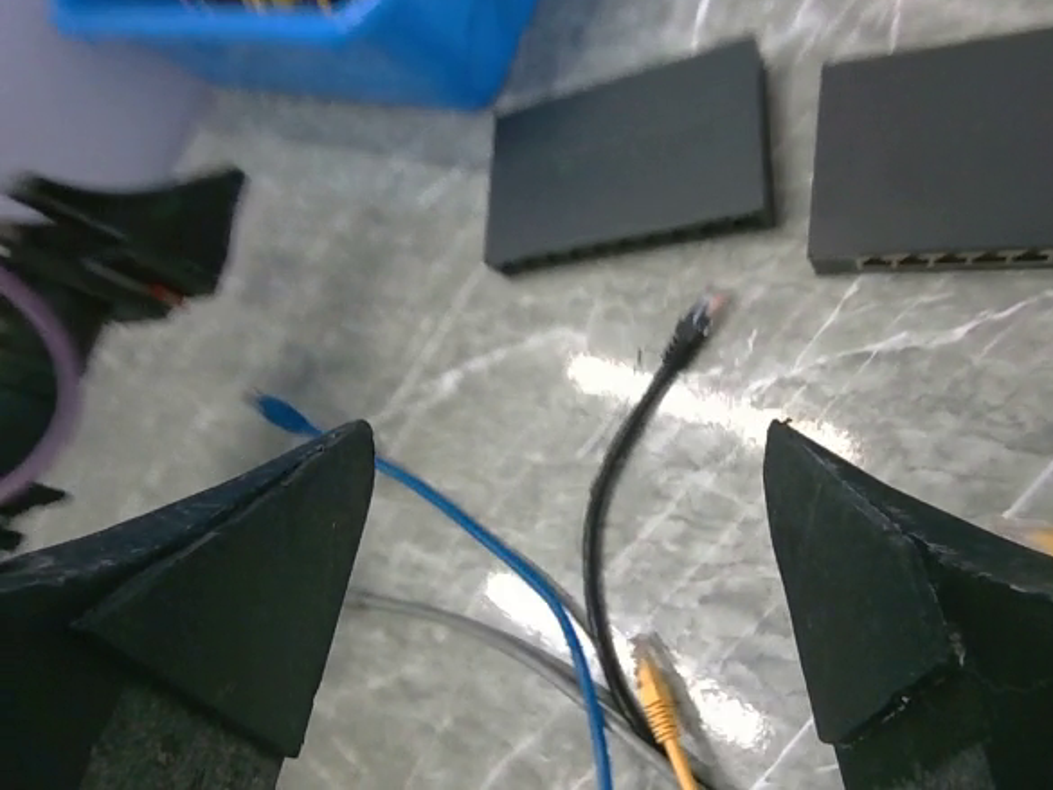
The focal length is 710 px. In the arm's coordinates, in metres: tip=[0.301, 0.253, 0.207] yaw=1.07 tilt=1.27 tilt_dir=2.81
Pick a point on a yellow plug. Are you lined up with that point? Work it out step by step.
Yellow plug: pixel (657, 700)
Where the gripper would land if it went straight down: (791, 529)
Error right in the image: about -0.058 m
Error up in the image: about -0.069 m
Image right, in the arm's axes = (cos(yaw), sin(yaw)) = (cos(1.07), sin(1.07)) = (0.480, 0.877)
Image up, in the arm's axes = (-sin(yaw), cos(yaw)) = (-0.877, 0.480)
Move = error right * image right + error up * image up = -0.058 * (0.480, 0.877) + (-0.069) * (-0.877, 0.480) = (0.033, -0.084) m
New position = tip + move = (0.301, 0.253) + (0.033, -0.084) = (0.334, 0.169) m
Length of the move = sqrt(0.033^2 + (-0.084)^2) = 0.090 m
Lined up (within 0.02 m)? 0.090 >= 0.02, so no
